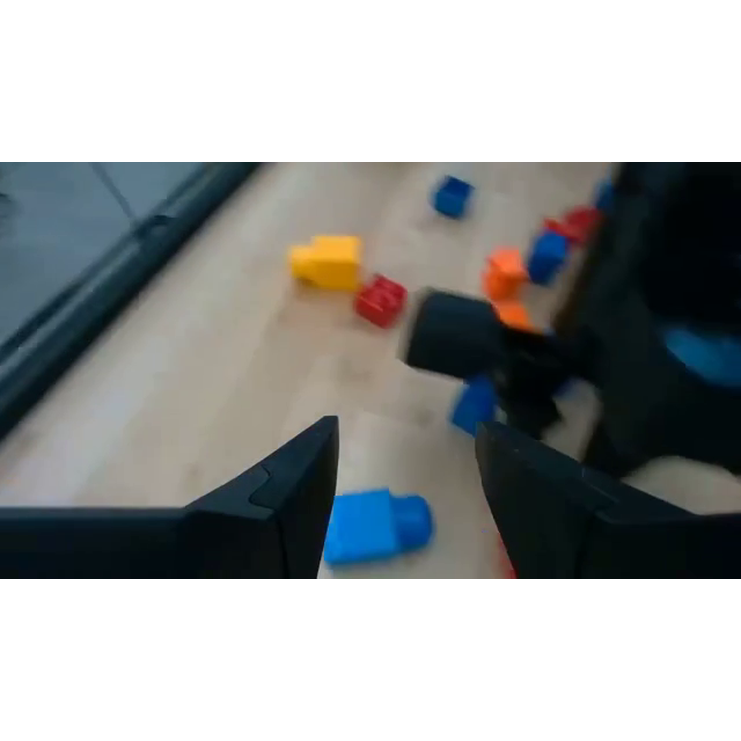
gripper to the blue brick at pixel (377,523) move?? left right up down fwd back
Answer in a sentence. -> Shift 0.9 centimeters to the left, 8.1 centimeters down and 5.7 centimeters forward.
